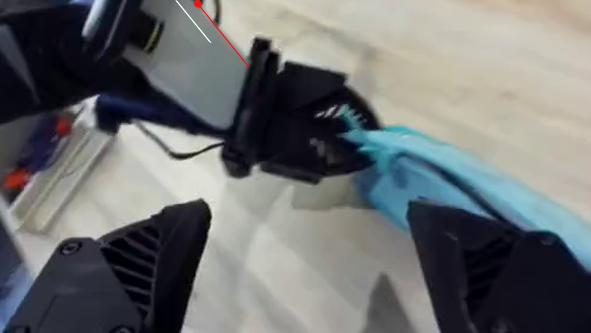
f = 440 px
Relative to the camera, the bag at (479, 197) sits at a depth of 30.8 centimetres.
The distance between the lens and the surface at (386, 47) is 48.0 centimetres.
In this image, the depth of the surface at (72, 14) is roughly 26.0 centimetres.
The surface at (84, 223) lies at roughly 61.6 centimetres from the camera.
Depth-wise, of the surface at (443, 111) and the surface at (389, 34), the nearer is the surface at (443, 111).
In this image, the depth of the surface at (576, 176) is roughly 34.7 centimetres.
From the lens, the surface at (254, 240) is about 47.3 centimetres away.
